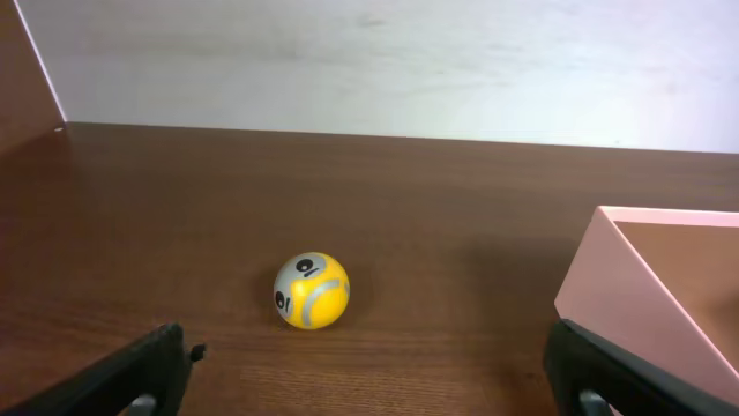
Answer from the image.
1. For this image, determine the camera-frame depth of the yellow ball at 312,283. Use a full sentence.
By my estimate, the yellow ball at 312,283 is 27.4 cm from the camera.
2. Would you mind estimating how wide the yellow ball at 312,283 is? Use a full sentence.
The true width of the yellow ball at 312,283 is 5.7 cm.
